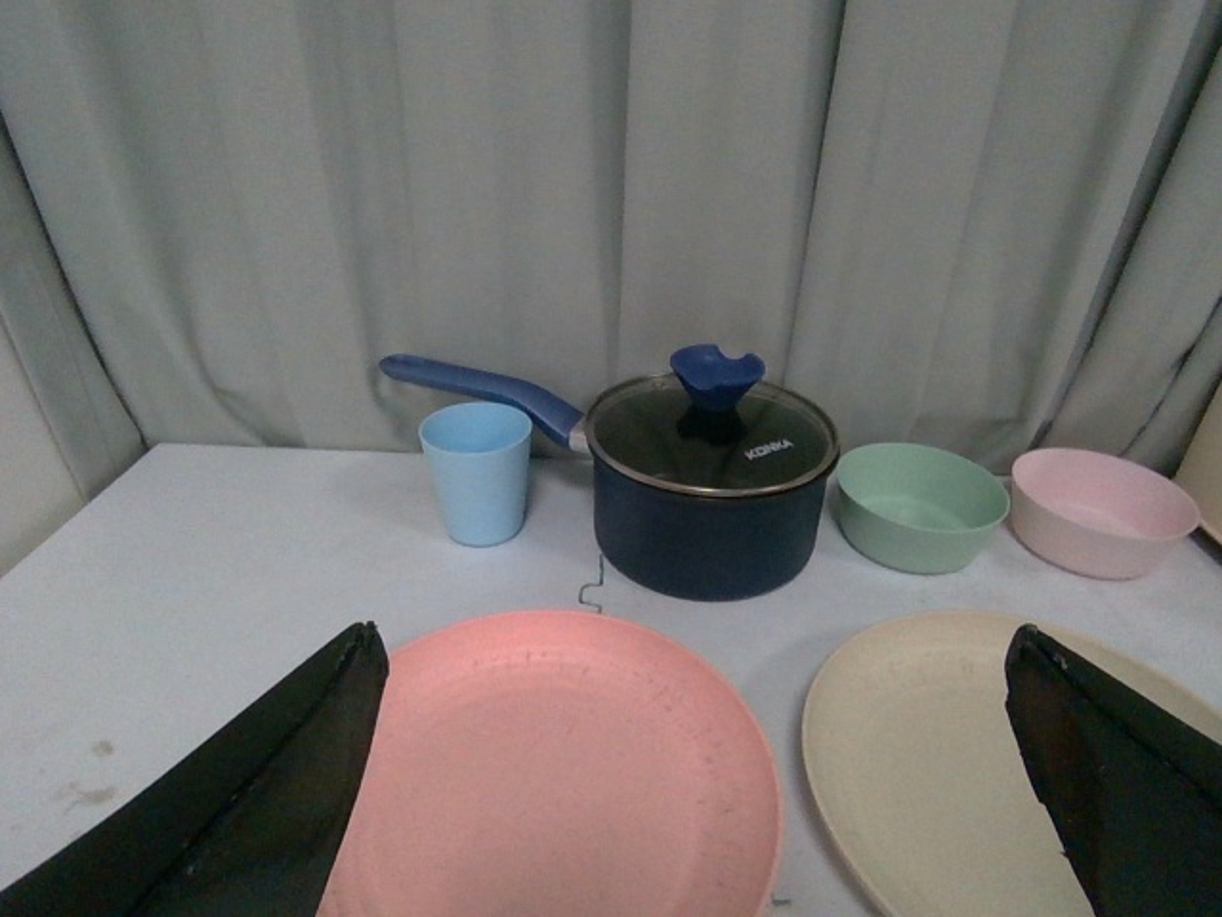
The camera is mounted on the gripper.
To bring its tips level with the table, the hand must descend 10.5 inches.
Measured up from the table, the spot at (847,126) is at 10.9 inches.
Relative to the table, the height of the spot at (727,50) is 12.5 inches.
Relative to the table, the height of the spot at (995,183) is 9.5 inches.
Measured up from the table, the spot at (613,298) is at 6.0 inches.
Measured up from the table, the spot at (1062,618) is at 0.0 inches.
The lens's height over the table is 13.4 inches.
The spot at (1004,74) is 12.1 inches above the table.
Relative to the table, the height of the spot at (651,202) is 8.9 inches.
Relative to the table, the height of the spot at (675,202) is 8.9 inches.
